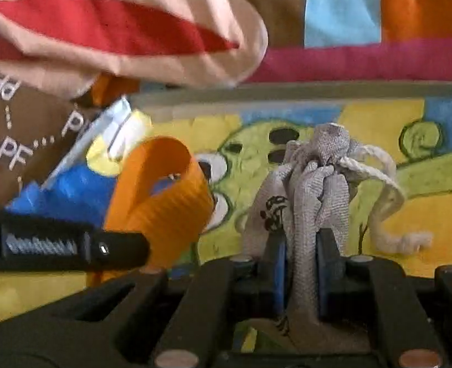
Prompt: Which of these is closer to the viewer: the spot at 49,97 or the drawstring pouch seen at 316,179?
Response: The drawstring pouch seen at 316,179 is in front.

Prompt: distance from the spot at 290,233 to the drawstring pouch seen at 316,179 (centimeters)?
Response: The distance is about 2 cm.

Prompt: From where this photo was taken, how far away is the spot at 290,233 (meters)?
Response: It's about 0.13 m away.

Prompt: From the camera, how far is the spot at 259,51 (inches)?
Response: The camera is 12 in from the spot at 259,51.

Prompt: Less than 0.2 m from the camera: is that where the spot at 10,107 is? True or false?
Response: false

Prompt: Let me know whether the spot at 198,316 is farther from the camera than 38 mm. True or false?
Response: true

